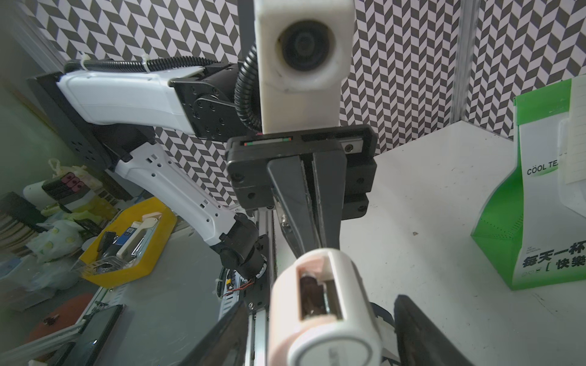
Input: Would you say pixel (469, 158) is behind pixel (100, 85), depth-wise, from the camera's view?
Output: yes
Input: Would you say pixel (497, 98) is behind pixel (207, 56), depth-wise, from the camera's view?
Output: yes
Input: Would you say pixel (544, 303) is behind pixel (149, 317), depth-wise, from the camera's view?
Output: no
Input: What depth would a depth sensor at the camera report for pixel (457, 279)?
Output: approx. 0.357 m
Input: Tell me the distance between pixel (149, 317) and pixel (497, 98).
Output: approx. 1.049 m
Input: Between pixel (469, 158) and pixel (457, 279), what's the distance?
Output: approx. 0.366 m
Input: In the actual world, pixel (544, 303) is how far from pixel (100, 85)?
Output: approx. 0.649 m
